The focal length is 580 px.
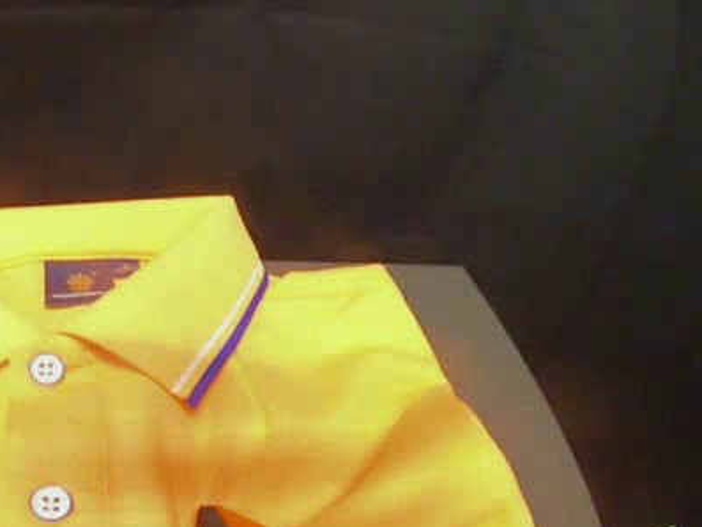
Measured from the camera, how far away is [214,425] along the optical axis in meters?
0.153

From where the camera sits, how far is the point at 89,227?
20.7 cm

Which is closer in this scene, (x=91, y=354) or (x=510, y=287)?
(x=91, y=354)

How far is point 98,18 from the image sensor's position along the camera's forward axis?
1.544ft

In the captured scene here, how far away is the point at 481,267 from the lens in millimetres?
847

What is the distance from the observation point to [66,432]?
0.124 meters

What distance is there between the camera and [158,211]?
0.225 meters

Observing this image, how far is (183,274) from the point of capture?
18.7cm

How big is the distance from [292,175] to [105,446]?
547 mm

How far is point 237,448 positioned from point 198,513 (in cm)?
2.5

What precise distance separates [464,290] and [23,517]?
0.216 metres

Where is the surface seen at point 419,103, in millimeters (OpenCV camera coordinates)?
(95, -206, 659)

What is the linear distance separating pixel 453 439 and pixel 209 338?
84 mm

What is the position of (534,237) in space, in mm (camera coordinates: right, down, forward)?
(288, -47, 855)

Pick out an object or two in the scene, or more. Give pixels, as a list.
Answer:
- folded yellow polo shirt [89,480]

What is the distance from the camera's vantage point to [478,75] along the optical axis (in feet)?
2.197

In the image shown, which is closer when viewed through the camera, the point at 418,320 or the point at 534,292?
the point at 418,320

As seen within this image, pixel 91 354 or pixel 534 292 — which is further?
pixel 534 292
